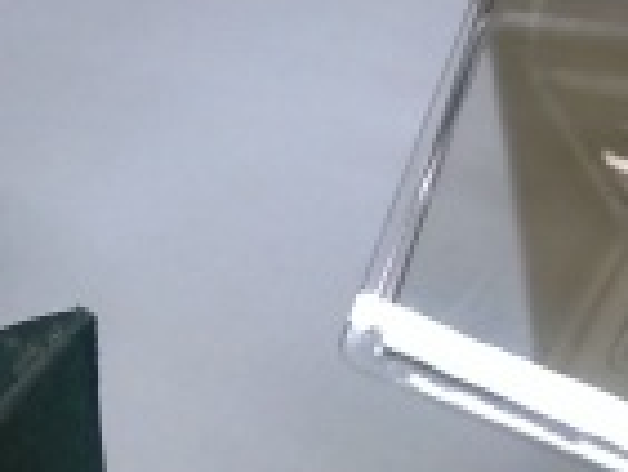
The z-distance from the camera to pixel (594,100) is 252mm.
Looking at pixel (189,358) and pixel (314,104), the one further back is pixel (314,104).
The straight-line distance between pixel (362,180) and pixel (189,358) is 91mm.
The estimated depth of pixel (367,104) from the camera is 388mm.
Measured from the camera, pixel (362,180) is 360mm away.
